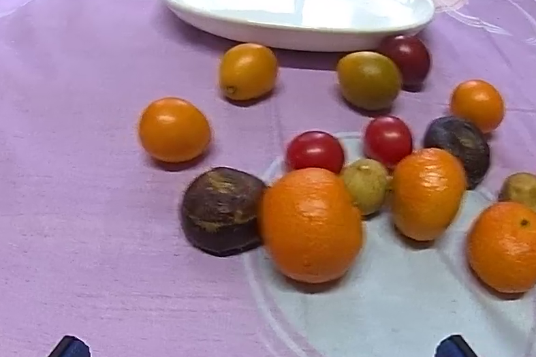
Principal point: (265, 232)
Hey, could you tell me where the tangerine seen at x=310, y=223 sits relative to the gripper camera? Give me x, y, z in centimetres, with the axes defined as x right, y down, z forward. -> (1.8, -0.1, 15.2)
